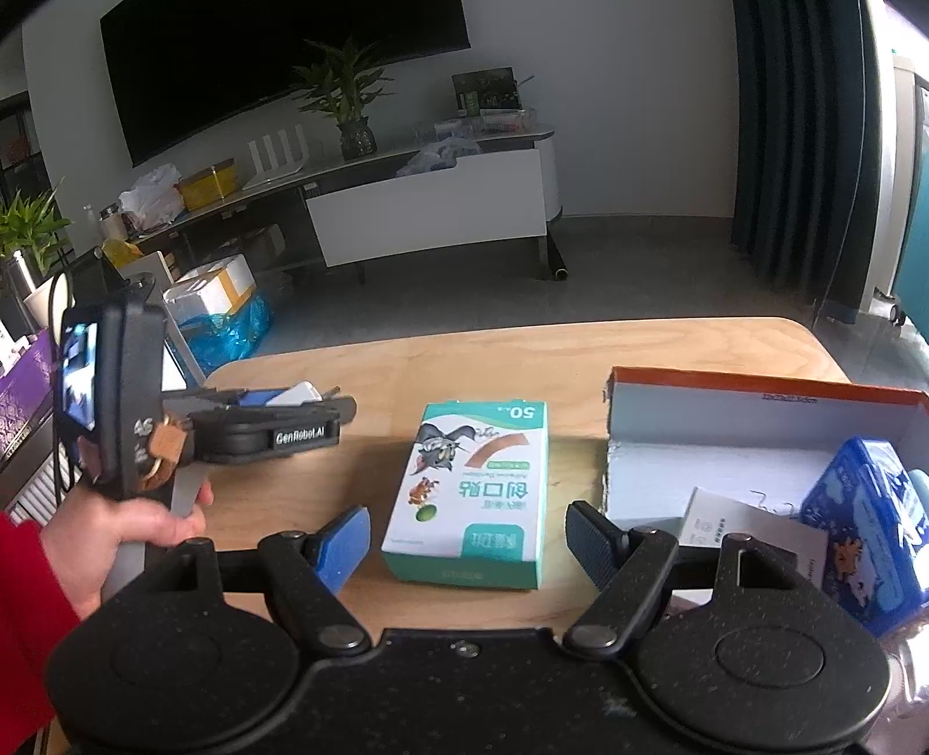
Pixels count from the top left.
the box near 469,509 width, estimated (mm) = 68
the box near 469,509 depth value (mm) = 186
